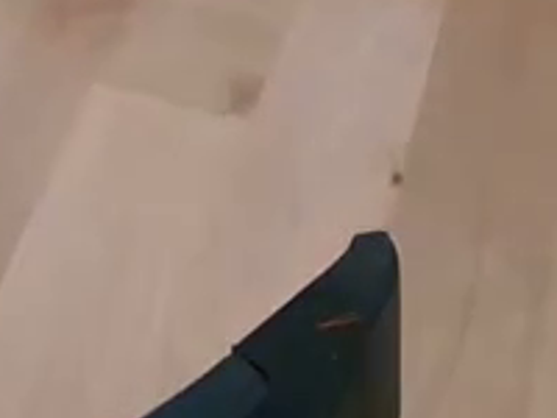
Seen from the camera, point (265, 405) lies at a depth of 68 millimeters.
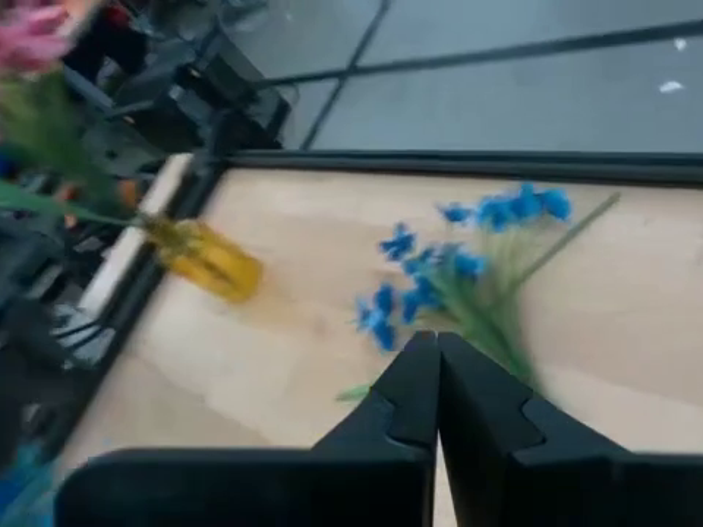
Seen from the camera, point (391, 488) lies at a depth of 35 millimeters.
